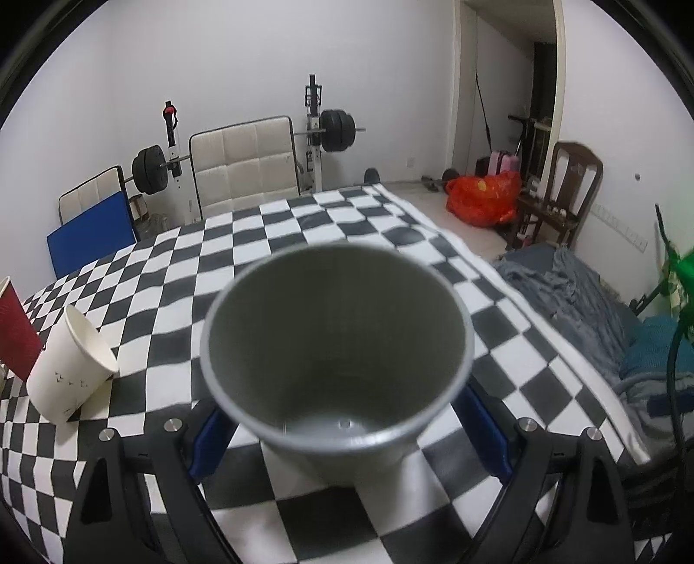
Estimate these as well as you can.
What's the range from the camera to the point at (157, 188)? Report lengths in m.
The point at (157, 188) sits about 1.289 meters away.
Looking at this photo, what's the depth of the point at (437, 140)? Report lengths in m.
About 2.292 meters from the camera.
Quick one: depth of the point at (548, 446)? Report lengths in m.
That's 0.058 meters.
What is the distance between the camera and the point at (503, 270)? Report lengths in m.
Depth: 1.002 meters.
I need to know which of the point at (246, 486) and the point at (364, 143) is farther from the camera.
The point at (364, 143), it's more distant.
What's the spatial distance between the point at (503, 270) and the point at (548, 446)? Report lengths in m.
approx 1.126 meters
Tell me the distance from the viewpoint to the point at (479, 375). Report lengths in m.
The depth is 0.191 meters.
